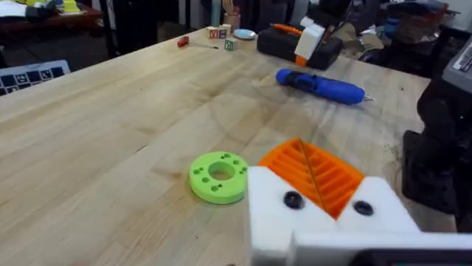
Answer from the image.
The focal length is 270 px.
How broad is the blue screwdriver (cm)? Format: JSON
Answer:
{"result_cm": 4.1}
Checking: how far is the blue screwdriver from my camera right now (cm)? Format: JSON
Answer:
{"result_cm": 60.5}
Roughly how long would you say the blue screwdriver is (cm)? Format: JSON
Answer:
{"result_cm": 24.3}
